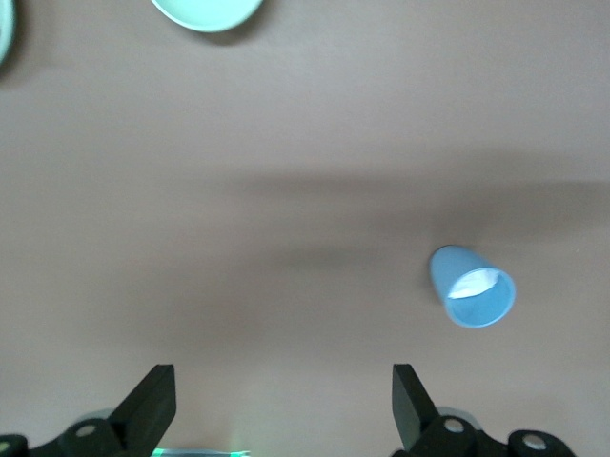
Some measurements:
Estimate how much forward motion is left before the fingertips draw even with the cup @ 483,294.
Approximately 0.317 m
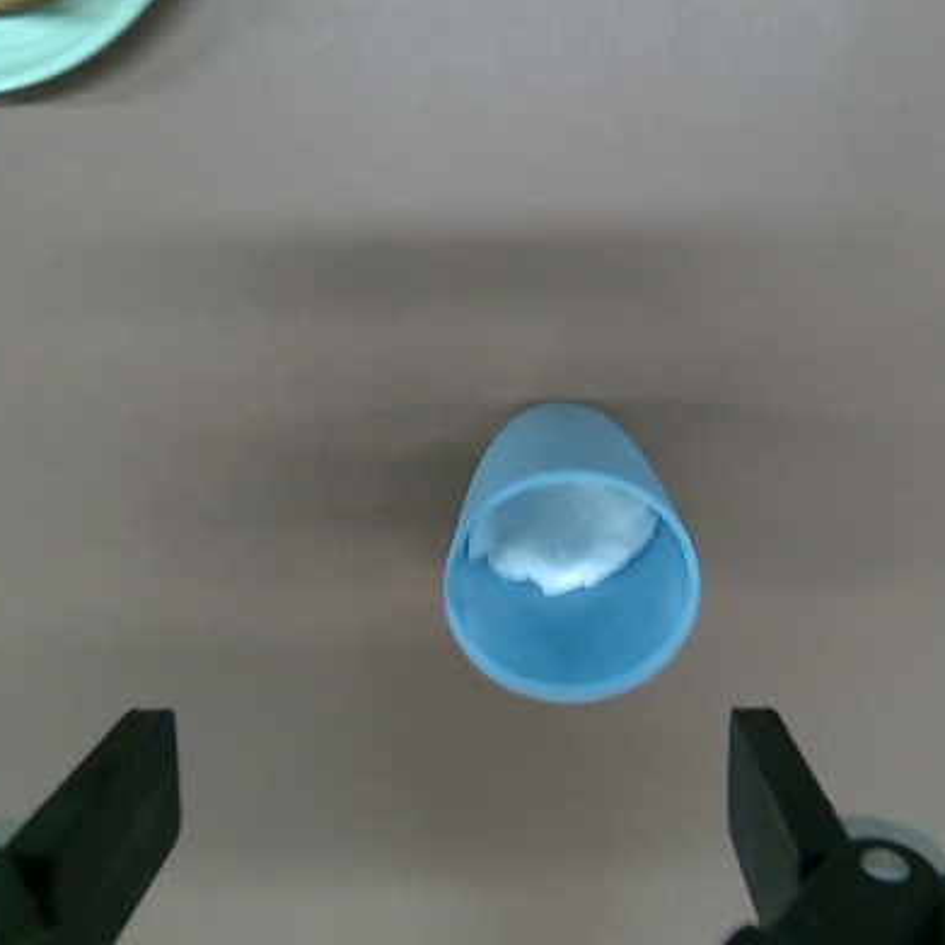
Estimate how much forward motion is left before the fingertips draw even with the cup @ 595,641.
Approximately 0.160 m
